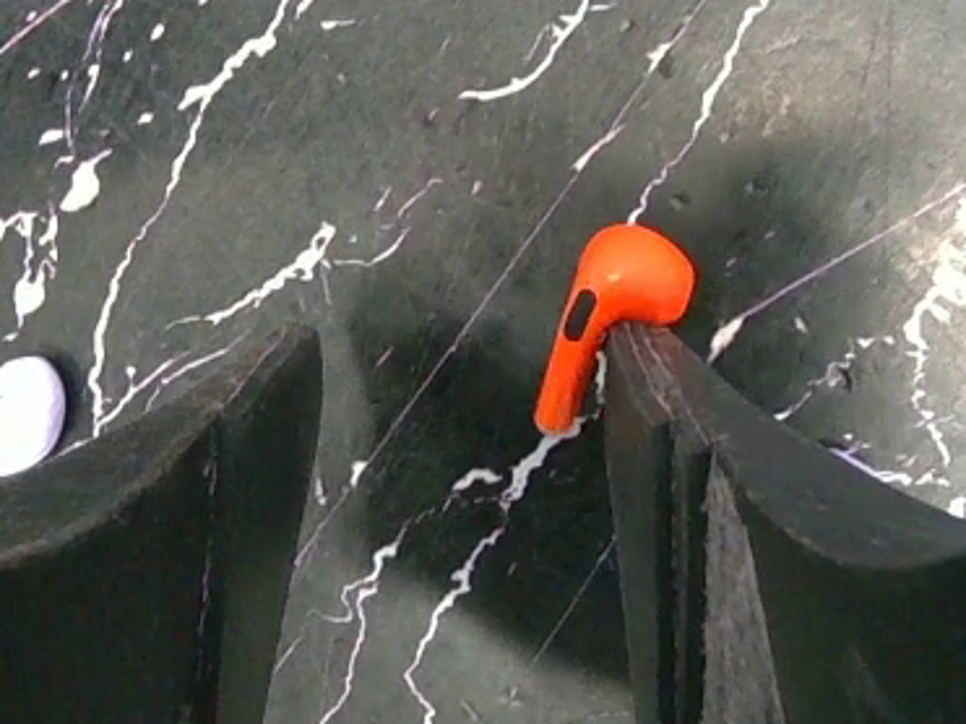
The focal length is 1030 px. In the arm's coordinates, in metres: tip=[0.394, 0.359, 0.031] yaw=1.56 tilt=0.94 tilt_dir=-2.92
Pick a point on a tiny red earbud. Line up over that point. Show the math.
Tiny red earbud: pixel (634, 274)
Where the gripper would land: (485, 335)
Error right in the picture ≈ 0.025 m
Error up in the picture ≈ 0.010 m
Picture right, in the arm's axes = (cos(yaw), sin(yaw)) = (cos(1.56), sin(1.56)) = (0.011, 1.000)
Picture up, in the arm's axes = (-sin(yaw), cos(yaw)) = (-1.000, 0.011)
Move = error right * picture right + error up * picture up = 0.025 * (0.011, 1.000) + 0.010 * (-1.000, 0.011) = (-0.010, 0.025) m
New position = tip + move = (0.394, 0.359) + (-0.010, 0.025) = (0.384, 0.384) m
Length of the move = sqrt((-0.010)^2 + 0.025^2) = 0.027 m
Already lined up (within 0.02 m)? 0.027 >= 0.02, so no
